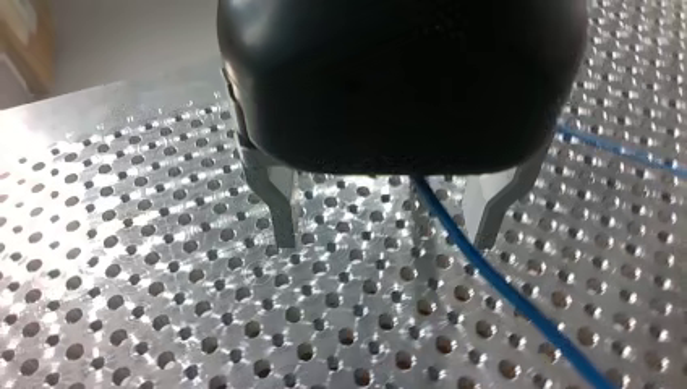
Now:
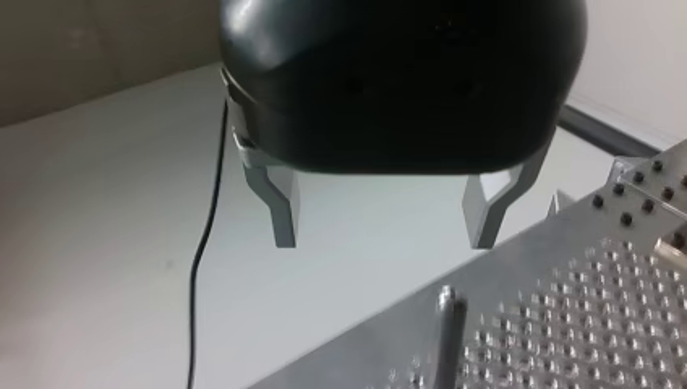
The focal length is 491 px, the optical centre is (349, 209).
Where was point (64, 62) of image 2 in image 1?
out of view
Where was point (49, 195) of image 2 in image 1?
[135, 23]
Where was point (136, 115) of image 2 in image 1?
out of view
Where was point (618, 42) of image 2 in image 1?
out of view
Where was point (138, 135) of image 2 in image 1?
out of view
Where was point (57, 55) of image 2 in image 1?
out of view
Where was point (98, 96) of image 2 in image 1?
out of view
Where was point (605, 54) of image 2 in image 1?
out of view
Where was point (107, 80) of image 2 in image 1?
out of view
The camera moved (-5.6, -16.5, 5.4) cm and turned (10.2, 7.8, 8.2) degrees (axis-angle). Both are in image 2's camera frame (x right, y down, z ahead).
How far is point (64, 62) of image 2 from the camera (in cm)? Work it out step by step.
In image 1: out of view, so can't triangulate
Depth ≈ 194.0 cm
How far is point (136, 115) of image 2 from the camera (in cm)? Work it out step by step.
In image 1: out of view, so can't triangulate
Depth ≈ 196.2 cm
